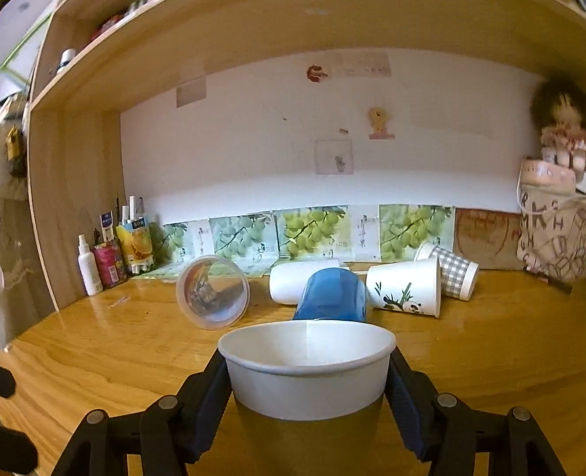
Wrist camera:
### I'd like the distance from the camera to the spot located at 408,287. In inches, please.
11 in

### Give me the depth of the paper cup located at 309,410. In inches, please.
3 in

### From the camera's point of view, how much farther is the surface at 143,210 than the blue tumbler located at 331,296 in inches?
14 in

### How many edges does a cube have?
A cube has twelve edges.

### Compute the depth of the surface at 254,440 in camera coordinates. In inches, please.
3 in

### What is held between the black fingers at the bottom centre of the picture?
It is a cup with a wide white rim.

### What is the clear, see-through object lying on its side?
It is a clear cup.

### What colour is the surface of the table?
The table is a warm wood brown.

